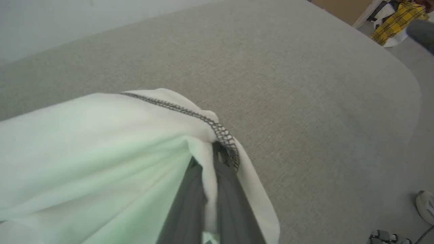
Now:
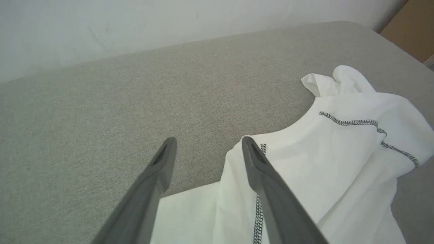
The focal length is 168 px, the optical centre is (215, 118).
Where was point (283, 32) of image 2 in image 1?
[201, 10]
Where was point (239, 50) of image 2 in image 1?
[142, 39]
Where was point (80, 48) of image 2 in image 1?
out of view
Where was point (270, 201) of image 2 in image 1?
on the gripper
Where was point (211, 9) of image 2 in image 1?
out of view
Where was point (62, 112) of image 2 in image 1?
out of view
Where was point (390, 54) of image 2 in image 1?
[317, 21]
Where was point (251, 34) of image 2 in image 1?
[161, 17]
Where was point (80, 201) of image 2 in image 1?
out of view
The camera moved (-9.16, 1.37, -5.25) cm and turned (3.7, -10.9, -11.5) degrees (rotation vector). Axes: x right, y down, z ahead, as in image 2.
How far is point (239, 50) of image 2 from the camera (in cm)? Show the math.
Same point in image 1: (142, 39)
Lens distortion: small
Corrected for the turn = (142, 39) rotated by (-3.7, 10.9, 11.5) degrees = (193, 47)
Parallax in x = 193 - 239 = -46 px
Pixels from centre = 193 - 215 = -22 px
Depth = (focal length × move right - pixels from centre × move ahead) / parallax = (168 × (-9.16) - (-22) × (-5.25)) / (-46) = (-1538.88 - 115.5) / (-46) = -1654.38 / (-46) = 36.0 cm
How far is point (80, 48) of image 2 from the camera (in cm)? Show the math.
Same point in image 1: out of view, so can't triangulate
Estimated depth ≈ 40.6 cm
